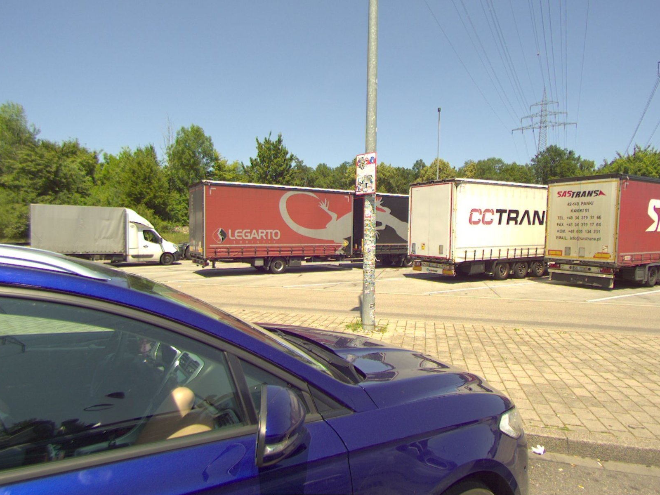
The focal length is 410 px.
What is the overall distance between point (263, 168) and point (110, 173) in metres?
15.6

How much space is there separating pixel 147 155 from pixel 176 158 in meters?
3.89

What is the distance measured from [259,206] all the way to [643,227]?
50.4 ft

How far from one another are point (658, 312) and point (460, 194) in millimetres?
7736

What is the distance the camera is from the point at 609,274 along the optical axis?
19.3m

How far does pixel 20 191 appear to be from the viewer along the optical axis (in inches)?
1343

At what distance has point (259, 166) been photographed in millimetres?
43867

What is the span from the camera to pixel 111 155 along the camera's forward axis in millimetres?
43524

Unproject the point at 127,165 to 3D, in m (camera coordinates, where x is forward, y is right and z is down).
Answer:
(36.47, -18.50, -7.16)

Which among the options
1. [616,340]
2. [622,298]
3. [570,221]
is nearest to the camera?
[616,340]

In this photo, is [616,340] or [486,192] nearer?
[616,340]

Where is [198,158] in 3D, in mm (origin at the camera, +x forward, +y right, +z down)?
(40486, -13251, -8647)

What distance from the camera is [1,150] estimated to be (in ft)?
134

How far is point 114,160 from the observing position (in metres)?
41.7

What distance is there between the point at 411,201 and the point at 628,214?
25.5ft

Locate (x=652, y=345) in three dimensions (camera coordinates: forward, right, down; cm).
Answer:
(592, 456, 135)

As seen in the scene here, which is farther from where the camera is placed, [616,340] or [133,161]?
[133,161]

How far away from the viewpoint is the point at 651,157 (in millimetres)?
38245

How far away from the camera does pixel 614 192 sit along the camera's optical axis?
14504 mm

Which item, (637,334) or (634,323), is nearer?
(637,334)

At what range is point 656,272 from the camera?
54.6 ft

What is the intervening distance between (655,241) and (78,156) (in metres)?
48.6

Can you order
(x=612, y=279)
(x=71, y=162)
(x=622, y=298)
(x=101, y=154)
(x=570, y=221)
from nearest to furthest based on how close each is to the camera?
(x=622, y=298)
(x=570, y=221)
(x=612, y=279)
(x=71, y=162)
(x=101, y=154)
